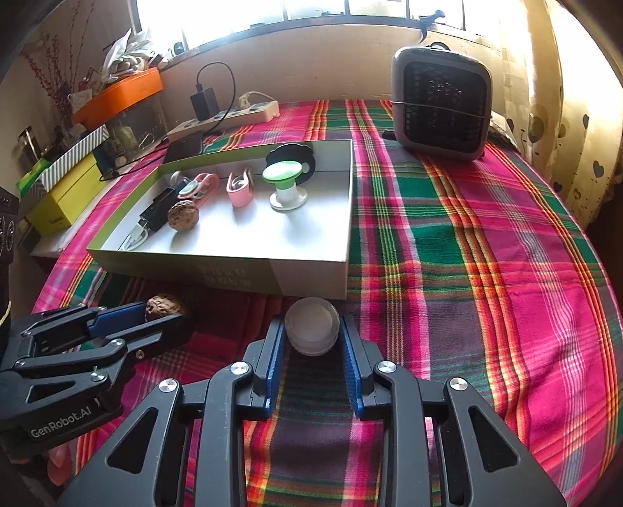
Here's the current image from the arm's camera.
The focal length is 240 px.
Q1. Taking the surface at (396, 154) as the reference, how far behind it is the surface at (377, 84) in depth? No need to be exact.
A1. Around 183 mm, I think.

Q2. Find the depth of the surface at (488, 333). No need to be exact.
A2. About 109 mm.

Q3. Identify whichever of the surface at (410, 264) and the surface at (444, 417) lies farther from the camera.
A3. That's the surface at (410, 264).

